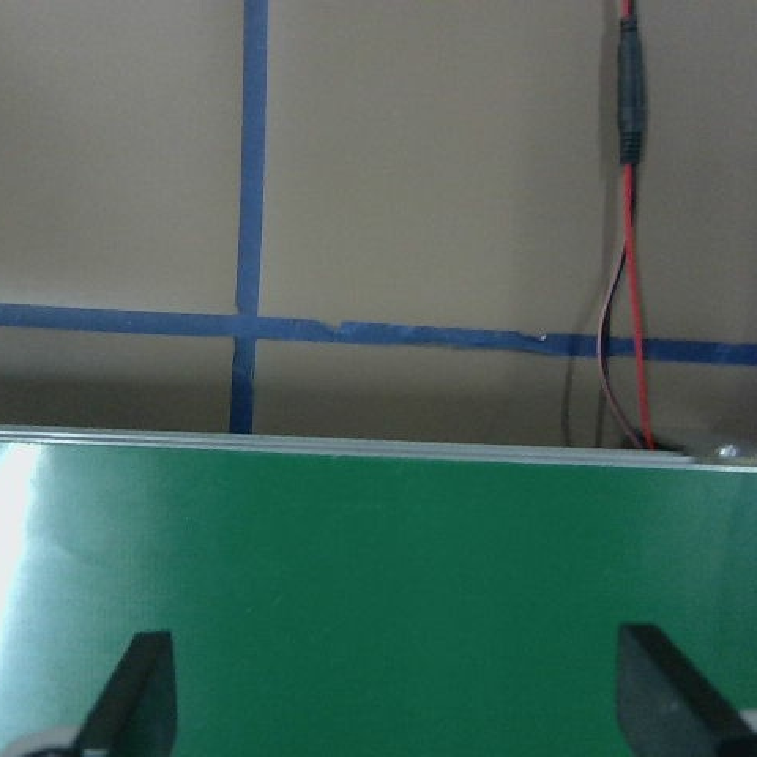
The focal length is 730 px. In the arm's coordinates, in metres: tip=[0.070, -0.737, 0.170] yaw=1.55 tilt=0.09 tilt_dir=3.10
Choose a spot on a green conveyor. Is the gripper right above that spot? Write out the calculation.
Green conveyor: pixel (380, 600)
Spot straight below the gripper: (370, 533)
Error right in the image ≈ 0.004 m
Error up in the image ≈ -0.025 m
Image right, in the arm's axes = (cos(yaw), sin(yaw)) = (cos(1.55), sin(1.55)) = (0.021, 1.000)
Image up, in the arm's axes = (-sin(yaw), cos(yaw)) = (-1.000, 0.021)
Move = error right × image right + error up × image up = 0.004 × (0.021, 1.000) + (-0.025) × (-1.000, 0.021) = (0.025, 0.003) m
Goal = tip + move = (0.070, -0.737) + (0.025, 0.003) = (0.095, -0.734) m
Distance to move = √(0.025² + 0.003²) = 0.025 m
Lined up (within 0.02 m)? 0.025 ≥ 0.02, so no
